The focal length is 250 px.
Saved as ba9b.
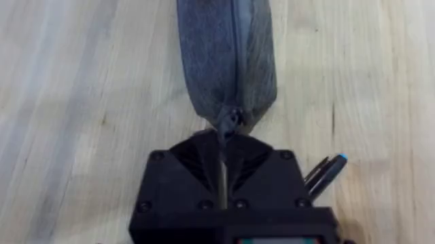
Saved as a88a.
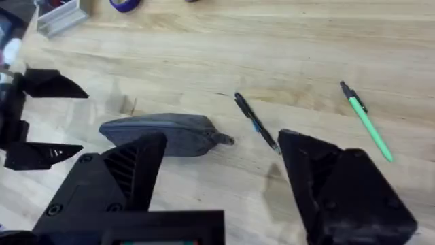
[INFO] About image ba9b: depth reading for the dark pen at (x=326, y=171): 20.5cm
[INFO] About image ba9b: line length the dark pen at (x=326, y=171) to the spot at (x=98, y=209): 19.4cm
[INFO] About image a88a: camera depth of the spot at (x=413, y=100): 38.4cm
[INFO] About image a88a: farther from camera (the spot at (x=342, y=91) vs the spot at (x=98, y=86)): The spot at (x=98, y=86)
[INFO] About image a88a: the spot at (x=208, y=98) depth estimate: 52.0cm
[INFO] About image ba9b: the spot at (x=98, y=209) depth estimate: 21.1cm
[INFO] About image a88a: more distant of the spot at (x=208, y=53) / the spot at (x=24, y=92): The spot at (x=208, y=53)
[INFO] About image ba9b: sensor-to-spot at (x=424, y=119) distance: 22.3cm
